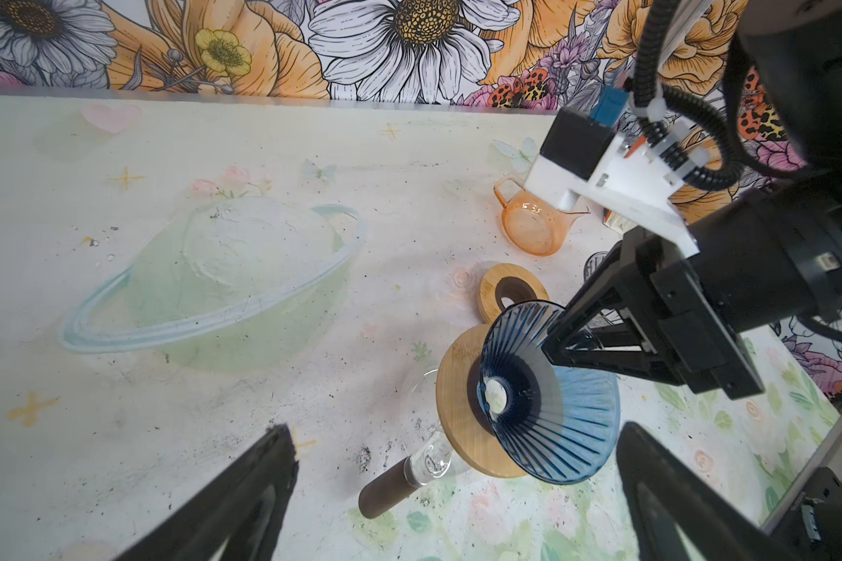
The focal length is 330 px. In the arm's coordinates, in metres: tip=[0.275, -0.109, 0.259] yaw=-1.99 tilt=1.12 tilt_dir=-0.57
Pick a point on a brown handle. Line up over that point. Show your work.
Brown handle: pixel (389, 488)
Spot straight below the gripper: (373, 490)
Error right in the picture ≈ 0.010 m
Error up in the picture ≈ 0.000 m
Picture right, in the arm's axes = (cos(yaw), sin(yaw)) = (cos(-1.99), sin(-1.99)) = (-0.407, -0.913)
Picture up, in the arm's axes = (-sin(yaw), cos(yaw)) = (0.913, -0.407)
Move = error right * picture right + error up * picture up = 0.010 * (-0.407, -0.913) + 0.000 * (0.913, -0.407) = (-0.004, -0.009) m
New position = tip + move = (0.275, -0.109) + (-0.004, -0.009) = (0.271, -0.118) m
Distance to move = sqrt((-0.004)^2 + (-0.009)^2) = 0.010 m
Lined up to begin with (within 0.02 m)? 0.010 < 0.02, so yes
